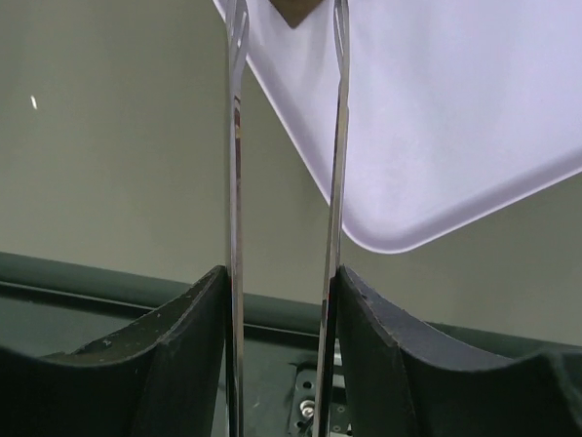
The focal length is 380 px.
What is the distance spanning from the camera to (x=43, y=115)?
25.9 centimetres

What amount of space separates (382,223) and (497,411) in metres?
0.22

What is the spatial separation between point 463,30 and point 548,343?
0.23 m

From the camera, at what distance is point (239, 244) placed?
27.1 centimetres

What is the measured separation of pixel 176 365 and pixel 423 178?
0.21 m

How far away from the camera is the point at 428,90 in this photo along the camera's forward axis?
22.7 centimetres

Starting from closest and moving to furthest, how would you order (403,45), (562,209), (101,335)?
(403,45)
(562,209)
(101,335)

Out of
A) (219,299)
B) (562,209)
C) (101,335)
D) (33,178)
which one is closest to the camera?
(219,299)

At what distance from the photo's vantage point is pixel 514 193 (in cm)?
23.4

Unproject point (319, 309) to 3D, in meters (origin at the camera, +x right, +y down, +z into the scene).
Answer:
(0.022, 0.070, 0.292)

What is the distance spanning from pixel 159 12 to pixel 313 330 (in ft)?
0.80

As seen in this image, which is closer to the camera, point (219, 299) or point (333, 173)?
point (219, 299)

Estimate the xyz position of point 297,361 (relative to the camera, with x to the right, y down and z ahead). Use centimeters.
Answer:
(0.5, 11.1, 29.7)

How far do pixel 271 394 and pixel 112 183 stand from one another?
0.20 m

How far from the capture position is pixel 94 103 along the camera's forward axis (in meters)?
0.25

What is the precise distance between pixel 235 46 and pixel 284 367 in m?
0.23

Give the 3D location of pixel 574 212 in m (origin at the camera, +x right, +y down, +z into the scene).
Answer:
(0.182, -0.004, 0.242)

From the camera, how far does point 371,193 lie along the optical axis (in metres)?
0.25

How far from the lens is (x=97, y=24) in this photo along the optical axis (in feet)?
0.78

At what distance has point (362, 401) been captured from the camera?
94 millimetres

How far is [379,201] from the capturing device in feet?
0.82

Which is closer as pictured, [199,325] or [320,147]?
[199,325]

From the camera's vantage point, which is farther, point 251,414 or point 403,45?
point 251,414
